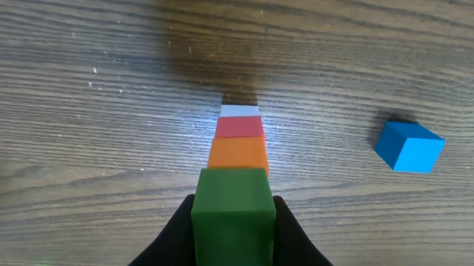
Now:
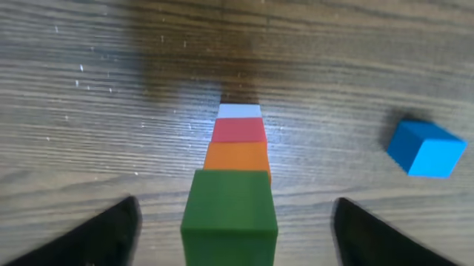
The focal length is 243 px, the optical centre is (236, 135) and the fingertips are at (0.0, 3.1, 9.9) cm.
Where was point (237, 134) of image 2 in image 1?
[238, 131]
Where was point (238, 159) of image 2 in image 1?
[240, 152]
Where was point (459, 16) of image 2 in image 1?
[437, 27]
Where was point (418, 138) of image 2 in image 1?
[402, 136]
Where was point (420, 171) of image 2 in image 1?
[403, 167]
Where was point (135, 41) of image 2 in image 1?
[144, 46]
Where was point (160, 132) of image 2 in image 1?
[165, 130]
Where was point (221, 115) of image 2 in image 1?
[223, 114]
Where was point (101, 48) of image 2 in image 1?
[114, 52]
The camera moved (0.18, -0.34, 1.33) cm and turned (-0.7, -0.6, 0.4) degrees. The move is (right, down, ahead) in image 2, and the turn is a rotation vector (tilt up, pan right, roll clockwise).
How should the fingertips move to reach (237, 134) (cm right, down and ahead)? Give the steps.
In image 1: (238, 131)
Lens distortion: small
Without the rotation = (238, 131) rotated by (0.7, 0.6, -0.4) degrees = (241, 128)
Parallax in y = 128 - 134 = -6 px, too small to triangulate
Estimated depth ≈ 11.6 cm
Right of the camera = (x - centre x) × depth / focal length = (237 - 236) × 11.6 / 243 = 0.0 cm
Down from the camera = (y - centre y) × depth / focal length = (134 - 135) × 11.6 / 243 = 0.0 cm
From the fingertips = (right, down, depth) - fingertips = (0.0, 0.0, 11.6) - (0.0, 3.1, 9.9) = (0.0, -3.1, 1.7) cm
Between the fingers? no
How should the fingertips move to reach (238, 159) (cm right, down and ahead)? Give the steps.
In image 1: (240, 152)
Lens distortion: small
Without the rotation = (240, 152) rotated by (0.7, 0.6, -0.4) degrees = (243, 149)
Parallax in y = 149 - 159 = -10 px
Pixels from centre = 149 - 135 = 14 px
Depth = (focal length × move down - pixels from centre × move ahead) / parallax = (243 × (-0.34) - 14 × 1.33) / (-10) = (-82.62 - 18.62) / (-10) = -101.24 / (-10) = 10.1 cm
Right of the camera = (x - centre x) × depth / focal length = (238 - 236) × 10.1 / 243 = 0.1 cm
Down from the camera = (y - centre y) × depth / focal length = (159 - 135) × 10.1 / 243 = 1.0 cm
From the fingertips = (right, down, depth) - fingertips = (0.1, 1.0, 10.1) - (0.0, 3.1, 9.9) = (0.1, -2.1, 0.2) cm
Between the fingers? maybe
